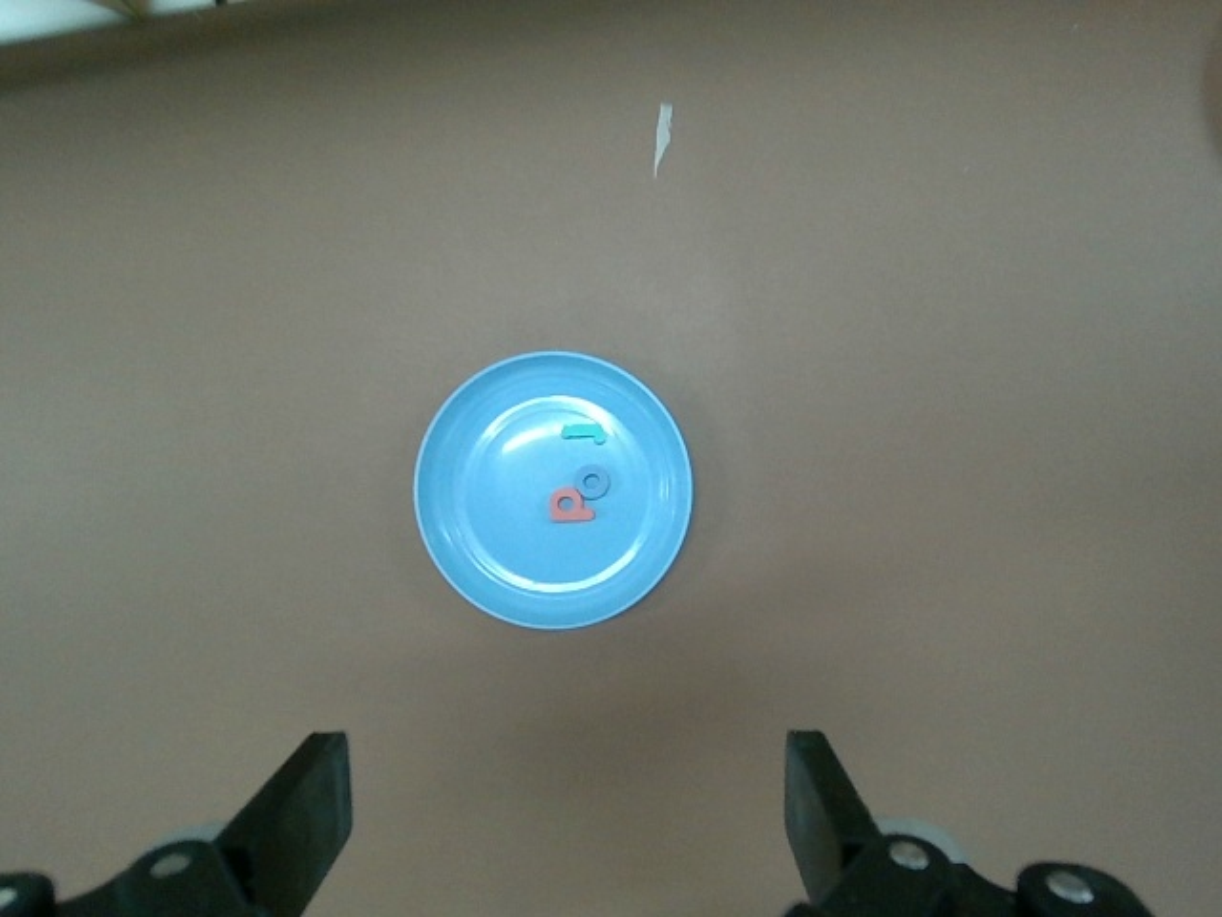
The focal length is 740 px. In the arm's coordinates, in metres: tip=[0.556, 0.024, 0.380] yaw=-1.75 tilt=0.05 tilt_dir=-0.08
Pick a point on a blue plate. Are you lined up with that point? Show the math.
Blue plate: pixel (554, 469)
Where the gripper would land: (606, 530)
Gap right in the picture ≈ -0.037 m
Gap up in the picture ≈ 0.045 m
Picture right, in the arm's axes = (cos(yaw), sin(yaw)) = (cos(-1.75), sin(-1.75)) = (-0.178, -0.984)
Picture up, in the arm's axes = (-sin(yaw), cos(yaw)) = (0.984, -0.178)
Move = gap right × picture right + gap up × picture up = -0.037 × (-0.178, -0.984) + 0.045 × (0.984, -0.178) = (0.051, 0.028) m
New position = tip + move = (0.556, 0.024) + (0.051, 0.028) = (0.607, 0.052) m
Distance to move = √(0.051² + 0.028²) = 0.058 m
Lined up (within 0.02 m)? 0.058 ≥ 0.02, so no
